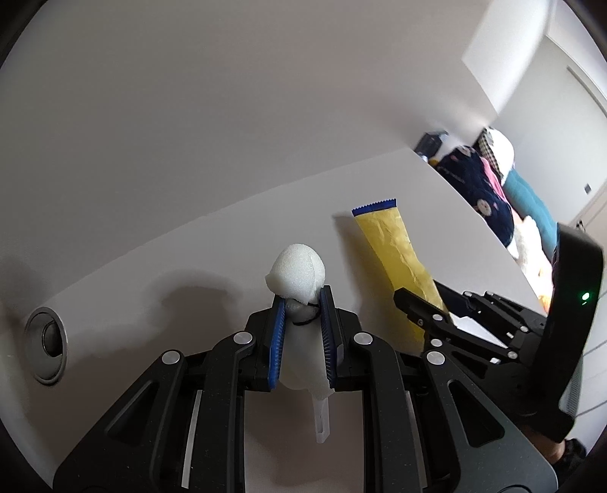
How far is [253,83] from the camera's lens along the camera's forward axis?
0.120 m

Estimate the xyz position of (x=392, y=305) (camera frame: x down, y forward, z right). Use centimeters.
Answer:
(5.7, 19.5, 7.9)

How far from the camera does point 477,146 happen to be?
1.319m

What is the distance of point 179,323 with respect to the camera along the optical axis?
0.138 meters

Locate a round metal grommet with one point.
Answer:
(47, 339)

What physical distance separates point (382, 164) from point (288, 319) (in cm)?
29.8

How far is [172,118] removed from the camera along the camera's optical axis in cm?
10.4

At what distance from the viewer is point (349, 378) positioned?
6.6cm

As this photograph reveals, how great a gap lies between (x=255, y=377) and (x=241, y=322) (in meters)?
0.092

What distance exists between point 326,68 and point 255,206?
0.450ft

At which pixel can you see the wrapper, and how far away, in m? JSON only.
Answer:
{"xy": [390, 242], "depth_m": 0.194}

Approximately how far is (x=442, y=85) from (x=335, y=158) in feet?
0.822

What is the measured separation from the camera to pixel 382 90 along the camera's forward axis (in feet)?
0.673

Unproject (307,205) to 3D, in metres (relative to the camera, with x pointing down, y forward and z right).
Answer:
(-0.038, 0.234, 0.003)

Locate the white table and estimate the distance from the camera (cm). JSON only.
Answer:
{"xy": [189, 273], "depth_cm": 16.1}

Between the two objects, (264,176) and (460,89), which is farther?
(460,89)

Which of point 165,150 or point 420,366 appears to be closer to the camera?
point 420,366

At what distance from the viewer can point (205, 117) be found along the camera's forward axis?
11.8cm

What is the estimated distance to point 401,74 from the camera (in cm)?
19.8
